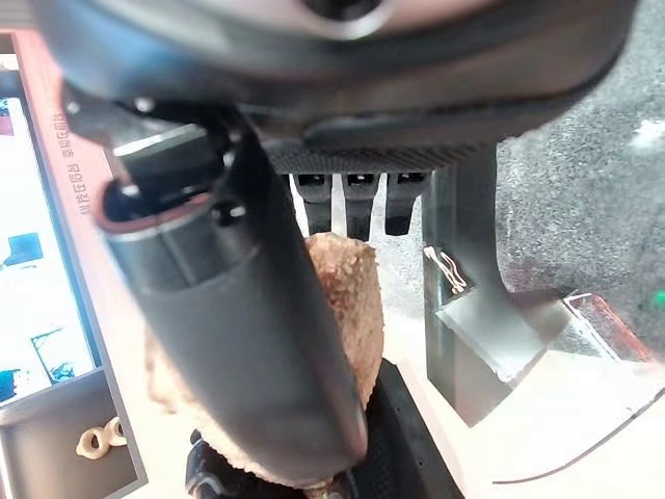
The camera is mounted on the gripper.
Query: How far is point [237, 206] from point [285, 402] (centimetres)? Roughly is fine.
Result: I'd say 6 centimetres.
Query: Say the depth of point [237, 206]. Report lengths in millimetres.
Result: I'd say 60 millimetres.
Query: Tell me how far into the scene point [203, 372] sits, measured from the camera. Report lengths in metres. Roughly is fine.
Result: Approximately 0.07 metres.
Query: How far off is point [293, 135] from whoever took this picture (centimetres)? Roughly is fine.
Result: Roughly 6 centimetres.
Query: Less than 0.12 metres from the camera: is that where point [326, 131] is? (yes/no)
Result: yes
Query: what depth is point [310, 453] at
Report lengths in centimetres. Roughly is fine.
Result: 9 centimetres, roughly.
